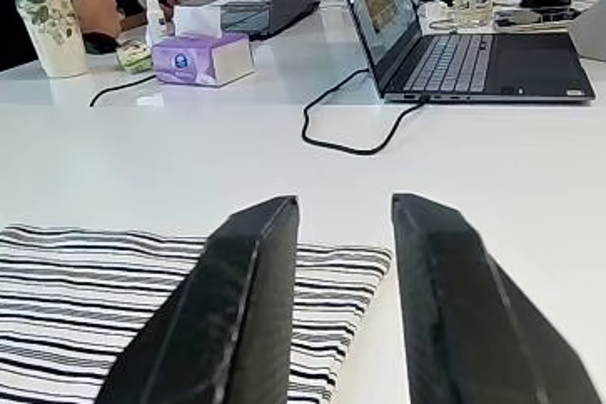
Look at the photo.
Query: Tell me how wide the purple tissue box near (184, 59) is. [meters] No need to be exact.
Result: 0.07
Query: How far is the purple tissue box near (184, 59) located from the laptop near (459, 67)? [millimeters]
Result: 399
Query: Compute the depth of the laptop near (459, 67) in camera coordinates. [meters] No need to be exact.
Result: 0.70
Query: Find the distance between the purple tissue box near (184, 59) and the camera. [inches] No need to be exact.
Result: 29
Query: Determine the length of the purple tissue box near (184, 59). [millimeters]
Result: 144
